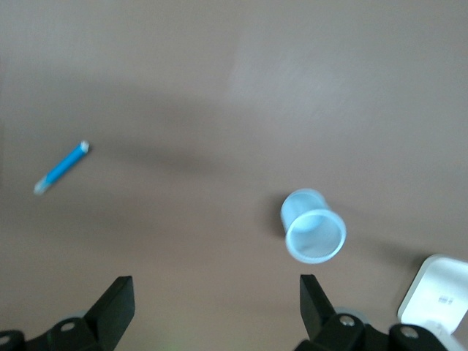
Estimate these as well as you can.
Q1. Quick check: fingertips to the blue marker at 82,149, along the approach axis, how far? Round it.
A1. Close to 34 centimetres.

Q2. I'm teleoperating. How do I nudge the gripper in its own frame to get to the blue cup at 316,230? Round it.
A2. The fingertips will meet the blue cup at 316,230 after a gripper-frame move of 16 centimetres to the right, 8 centimetres down and 34 centimetres forward.

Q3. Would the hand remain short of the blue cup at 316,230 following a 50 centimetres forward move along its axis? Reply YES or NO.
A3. NO

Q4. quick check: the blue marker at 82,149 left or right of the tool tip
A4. Confirmed: left.

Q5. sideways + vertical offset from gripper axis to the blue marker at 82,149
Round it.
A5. The in-plane displacement from the gripper axis to the blue marker at 82,149 amounts to 25 centimetres to the left and 7 centimetres up.

